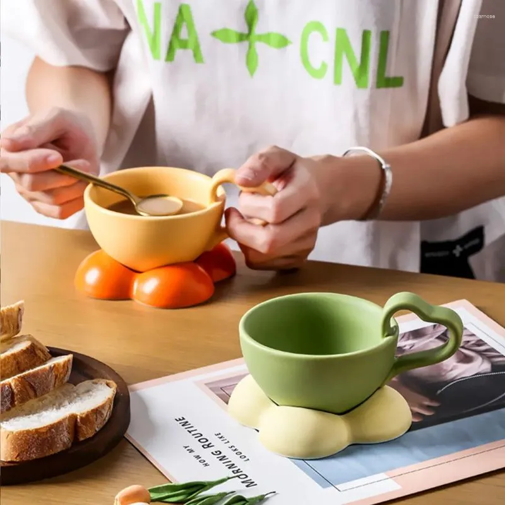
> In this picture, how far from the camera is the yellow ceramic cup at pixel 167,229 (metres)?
0.911
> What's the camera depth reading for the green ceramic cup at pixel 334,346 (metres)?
0.805
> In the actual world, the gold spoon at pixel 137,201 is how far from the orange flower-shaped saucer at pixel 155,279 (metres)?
0.076
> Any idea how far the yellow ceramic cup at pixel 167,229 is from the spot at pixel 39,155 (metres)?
0.130
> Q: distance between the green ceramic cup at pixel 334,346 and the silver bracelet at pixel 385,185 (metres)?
0.299
